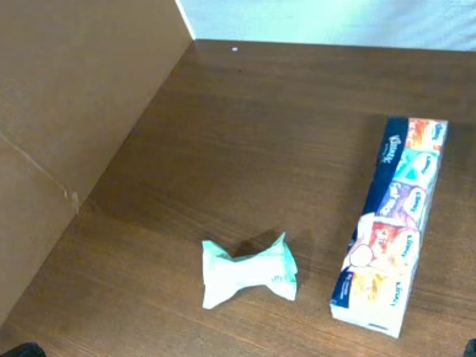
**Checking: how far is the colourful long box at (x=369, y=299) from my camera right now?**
Somewhere near 40.5 centimeters.

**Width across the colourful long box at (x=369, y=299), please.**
My estimate is 6.7 centimeters.

